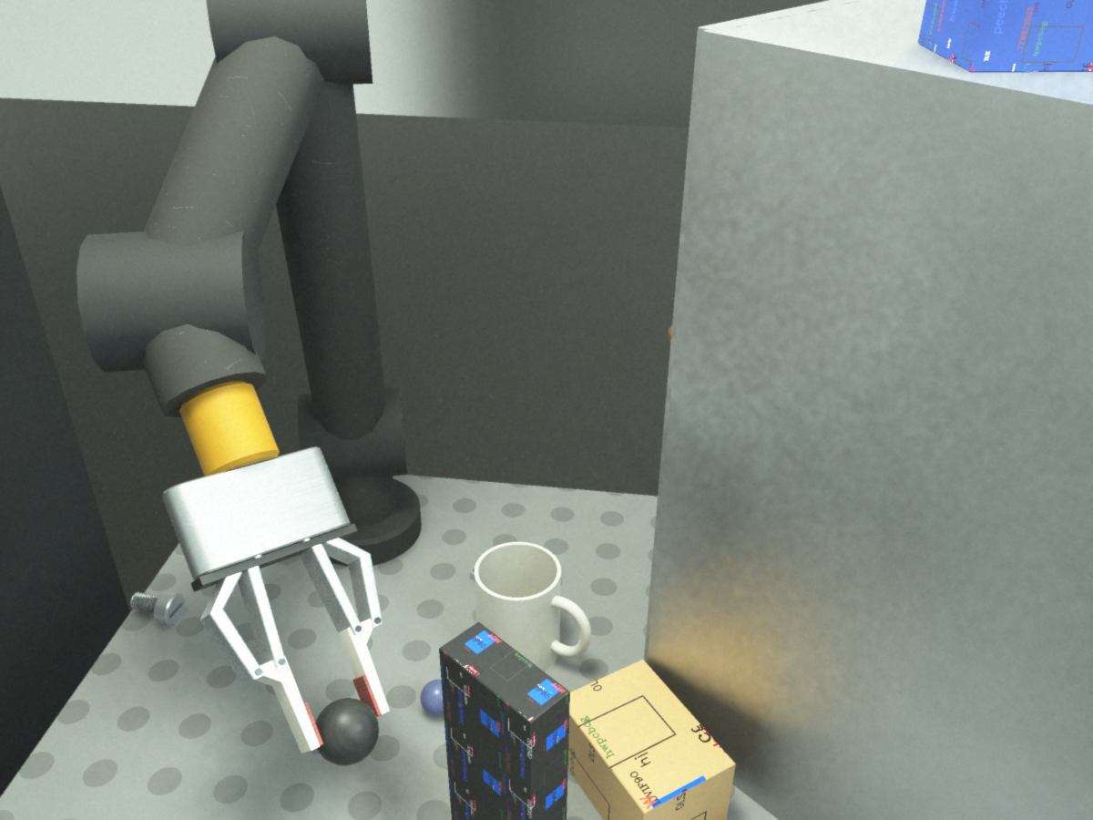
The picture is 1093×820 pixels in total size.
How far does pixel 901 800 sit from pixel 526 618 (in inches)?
12.67

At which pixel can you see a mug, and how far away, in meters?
[526,614], 0.818 meters

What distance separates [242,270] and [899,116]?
0.391 metres

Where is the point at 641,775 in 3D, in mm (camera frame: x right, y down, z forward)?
(69, 263, 694)

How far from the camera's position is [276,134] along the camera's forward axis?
62.4 centimetres

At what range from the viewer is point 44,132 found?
15.952ft

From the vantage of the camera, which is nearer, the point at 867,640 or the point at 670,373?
the point at 867,640

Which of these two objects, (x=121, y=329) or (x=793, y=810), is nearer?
(x=121, y=329)

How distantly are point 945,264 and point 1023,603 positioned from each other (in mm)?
188

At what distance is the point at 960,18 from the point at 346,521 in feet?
1.496

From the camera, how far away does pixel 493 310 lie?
10.469ft

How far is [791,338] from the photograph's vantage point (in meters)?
0.563

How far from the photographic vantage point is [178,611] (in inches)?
35.85

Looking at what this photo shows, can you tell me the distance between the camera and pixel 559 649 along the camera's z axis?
85.3 cm

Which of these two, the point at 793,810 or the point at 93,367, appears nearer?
the point at 793,810

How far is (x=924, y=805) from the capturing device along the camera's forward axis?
0.622 m

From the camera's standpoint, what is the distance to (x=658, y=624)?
2.498 ft

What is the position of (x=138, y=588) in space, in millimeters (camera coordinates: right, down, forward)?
(-868, 379, 2053)
